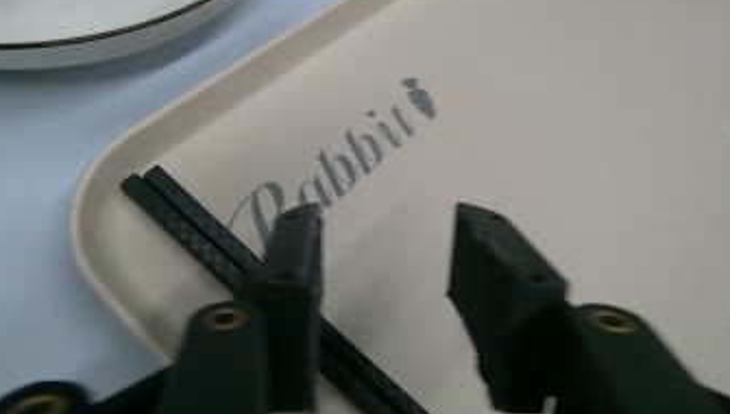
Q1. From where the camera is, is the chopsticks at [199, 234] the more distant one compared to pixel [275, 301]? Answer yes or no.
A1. yes

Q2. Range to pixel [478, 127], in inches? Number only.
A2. 7.2

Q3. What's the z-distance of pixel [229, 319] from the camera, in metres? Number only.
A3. 0.070

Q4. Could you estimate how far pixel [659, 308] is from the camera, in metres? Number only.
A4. 0.159

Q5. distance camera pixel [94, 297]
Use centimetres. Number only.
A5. 13.0

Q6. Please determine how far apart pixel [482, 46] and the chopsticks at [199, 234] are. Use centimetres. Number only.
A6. 14.1

